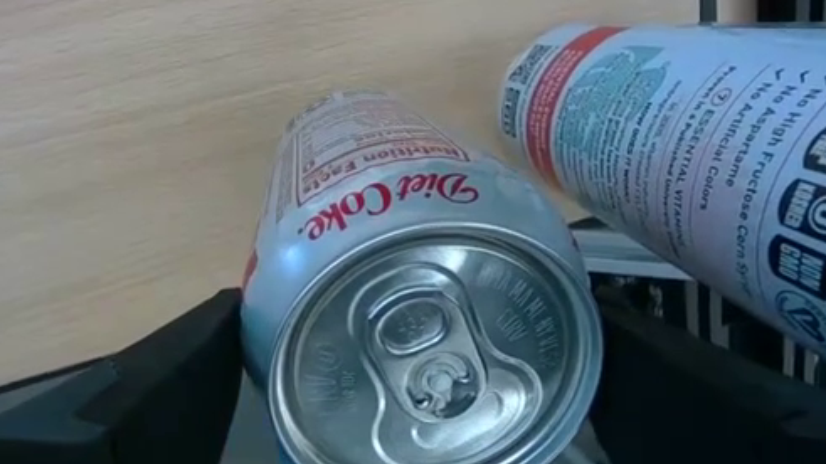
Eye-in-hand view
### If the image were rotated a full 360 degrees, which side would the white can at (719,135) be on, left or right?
right

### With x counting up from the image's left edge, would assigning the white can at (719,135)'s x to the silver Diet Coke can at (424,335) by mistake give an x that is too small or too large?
too large

